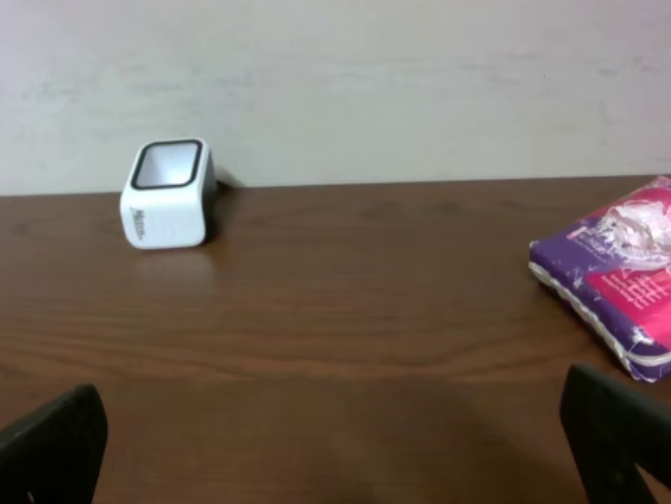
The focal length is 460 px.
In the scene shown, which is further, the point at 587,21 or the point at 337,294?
the point at 587,21

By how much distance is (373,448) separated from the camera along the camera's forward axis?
0.27 metres

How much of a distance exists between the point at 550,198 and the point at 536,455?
36.4 centimetres

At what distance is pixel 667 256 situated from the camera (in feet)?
0.99

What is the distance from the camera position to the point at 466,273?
0.42 metres

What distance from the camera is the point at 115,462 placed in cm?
27.2

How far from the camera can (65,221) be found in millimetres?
562

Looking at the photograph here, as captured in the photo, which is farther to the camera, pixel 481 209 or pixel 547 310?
pixel 481 209

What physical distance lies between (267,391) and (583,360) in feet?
0.73

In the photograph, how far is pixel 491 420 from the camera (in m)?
0.29

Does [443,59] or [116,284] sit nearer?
[116,284]

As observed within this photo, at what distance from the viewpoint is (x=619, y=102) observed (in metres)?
0.54

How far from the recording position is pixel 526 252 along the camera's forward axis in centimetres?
44.7

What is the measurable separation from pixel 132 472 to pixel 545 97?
56.1 centimetres

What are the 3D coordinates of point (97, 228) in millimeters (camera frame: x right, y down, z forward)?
(-291, -28, 542)

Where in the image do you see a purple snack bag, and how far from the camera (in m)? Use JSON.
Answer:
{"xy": [661, 273], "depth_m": 0.296}

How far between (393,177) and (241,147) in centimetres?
20.5

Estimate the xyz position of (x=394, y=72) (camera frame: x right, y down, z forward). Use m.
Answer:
(0.070, -0.213, 0.538)
